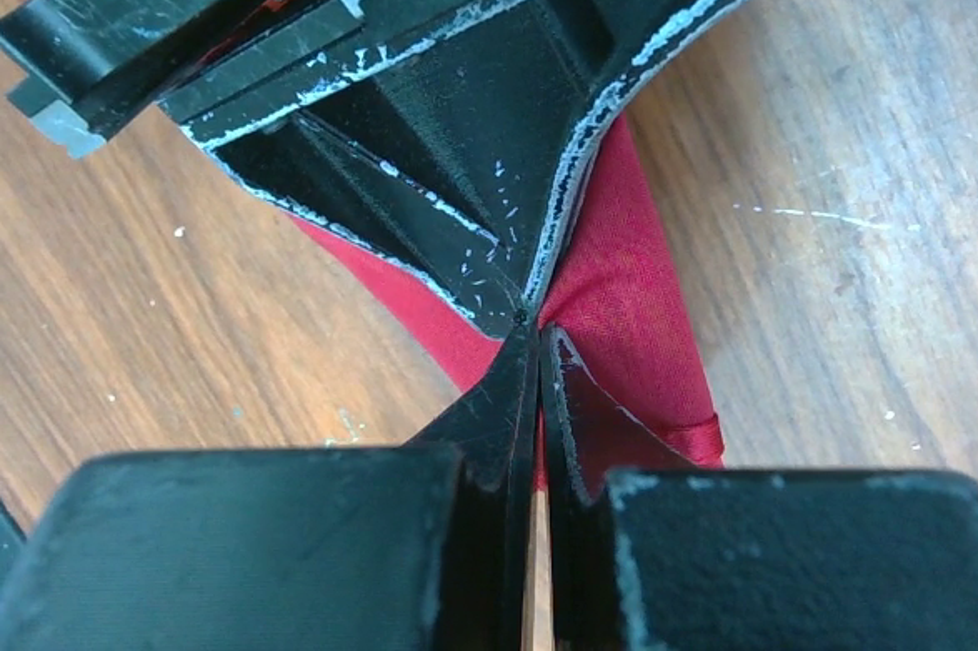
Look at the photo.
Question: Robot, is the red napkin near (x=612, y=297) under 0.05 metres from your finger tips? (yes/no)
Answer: Yes.

